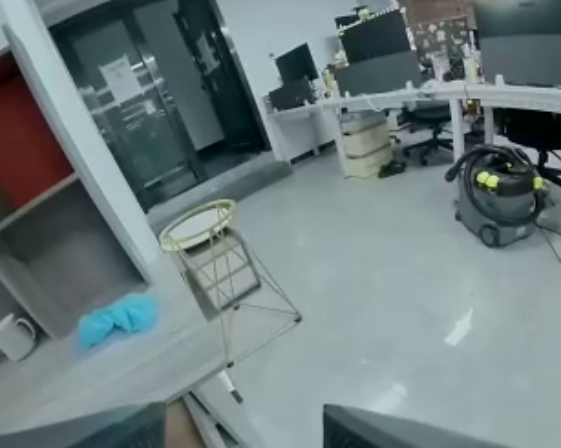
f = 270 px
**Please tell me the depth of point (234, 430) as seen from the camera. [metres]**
0.433 m

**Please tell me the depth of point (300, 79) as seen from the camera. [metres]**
2.924 m

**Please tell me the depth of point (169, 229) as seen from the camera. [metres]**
1.219 m

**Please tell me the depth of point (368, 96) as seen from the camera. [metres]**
2.165 m

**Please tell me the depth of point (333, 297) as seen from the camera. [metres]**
1.447 m

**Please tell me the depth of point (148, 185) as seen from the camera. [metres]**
3.204 m

